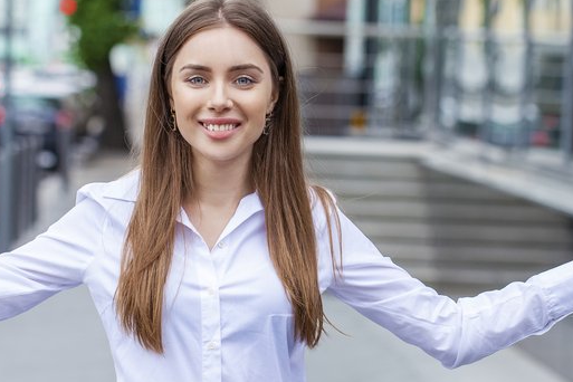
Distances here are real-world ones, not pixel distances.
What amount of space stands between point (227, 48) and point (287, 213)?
285 mm

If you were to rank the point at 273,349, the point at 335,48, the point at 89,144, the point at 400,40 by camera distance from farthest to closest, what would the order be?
the point at 89,144
the point at 335,48
the point at 400,40
the point at 273,349

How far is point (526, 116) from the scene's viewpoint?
1295 cm

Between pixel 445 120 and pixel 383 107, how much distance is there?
238 cm

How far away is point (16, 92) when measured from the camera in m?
31.5

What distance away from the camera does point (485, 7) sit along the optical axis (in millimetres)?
14575

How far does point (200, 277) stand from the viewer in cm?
289

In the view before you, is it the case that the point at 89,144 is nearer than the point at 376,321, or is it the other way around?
the point at 376,321

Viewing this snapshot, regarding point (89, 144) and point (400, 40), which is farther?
point (89, 144)

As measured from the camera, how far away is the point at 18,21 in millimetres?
75629

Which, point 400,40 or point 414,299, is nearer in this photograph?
point 414,299

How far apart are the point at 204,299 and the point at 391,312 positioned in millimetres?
370

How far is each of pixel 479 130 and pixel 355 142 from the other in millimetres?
2768

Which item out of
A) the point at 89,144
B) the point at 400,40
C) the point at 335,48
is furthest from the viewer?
the point at 89,144

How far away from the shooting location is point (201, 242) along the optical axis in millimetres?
2922

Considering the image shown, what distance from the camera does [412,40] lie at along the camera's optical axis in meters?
17.6

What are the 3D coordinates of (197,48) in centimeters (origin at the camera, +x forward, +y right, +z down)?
(292, -14, -23)

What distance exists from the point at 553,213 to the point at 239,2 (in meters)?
7.64

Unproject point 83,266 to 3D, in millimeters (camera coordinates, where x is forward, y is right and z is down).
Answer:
(3009, -338, 125)

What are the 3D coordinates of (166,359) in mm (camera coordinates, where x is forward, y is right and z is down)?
(2889, -191, 268)

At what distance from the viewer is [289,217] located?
2.96m

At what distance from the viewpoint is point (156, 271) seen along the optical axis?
2.87 meters

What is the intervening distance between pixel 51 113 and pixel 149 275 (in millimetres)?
27552
